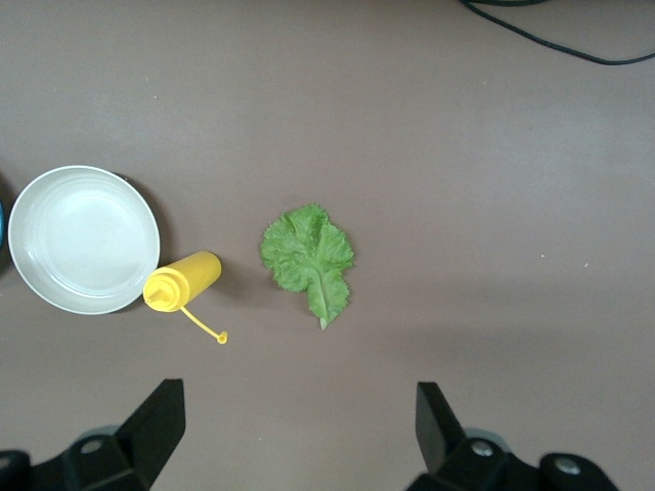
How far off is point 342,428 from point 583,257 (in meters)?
0.426

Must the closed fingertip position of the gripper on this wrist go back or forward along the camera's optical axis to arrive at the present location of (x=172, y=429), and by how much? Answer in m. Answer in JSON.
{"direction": "back", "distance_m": 0.025}

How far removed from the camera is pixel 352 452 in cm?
59.3

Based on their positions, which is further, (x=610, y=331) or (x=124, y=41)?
(x=610, y=331)

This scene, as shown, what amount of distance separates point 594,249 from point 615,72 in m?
0.237

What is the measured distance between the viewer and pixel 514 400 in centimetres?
58.3

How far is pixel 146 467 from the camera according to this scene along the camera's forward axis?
11.9 centimetres

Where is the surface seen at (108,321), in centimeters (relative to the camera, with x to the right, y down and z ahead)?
(-31.5, 10.6, 56.1)

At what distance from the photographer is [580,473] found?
0.092m

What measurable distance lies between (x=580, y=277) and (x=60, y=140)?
2.428 ft

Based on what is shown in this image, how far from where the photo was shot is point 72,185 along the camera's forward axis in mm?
524

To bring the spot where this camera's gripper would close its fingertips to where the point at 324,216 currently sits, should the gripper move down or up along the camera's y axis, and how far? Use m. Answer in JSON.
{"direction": "up", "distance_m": 0.102}

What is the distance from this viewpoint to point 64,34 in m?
0.506

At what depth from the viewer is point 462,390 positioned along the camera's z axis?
58.0 cm

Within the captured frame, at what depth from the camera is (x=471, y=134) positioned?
528mm

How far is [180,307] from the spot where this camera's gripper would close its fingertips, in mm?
291

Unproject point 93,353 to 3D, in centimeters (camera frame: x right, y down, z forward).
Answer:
(-34.2, 15.4, 56.8)

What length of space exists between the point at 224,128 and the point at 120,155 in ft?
0.480

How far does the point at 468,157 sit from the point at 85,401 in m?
0.651

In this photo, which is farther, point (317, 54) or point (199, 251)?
point (199, 251)

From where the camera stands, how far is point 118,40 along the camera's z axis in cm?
50.7

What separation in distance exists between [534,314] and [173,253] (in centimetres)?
51.8

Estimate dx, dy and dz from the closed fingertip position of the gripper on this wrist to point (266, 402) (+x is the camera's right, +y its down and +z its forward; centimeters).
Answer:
(-8.2, 16.9, 41.7)

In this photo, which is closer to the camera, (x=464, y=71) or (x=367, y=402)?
(x=464, y=71)

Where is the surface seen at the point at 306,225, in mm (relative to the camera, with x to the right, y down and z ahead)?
(-31, -29, 529)
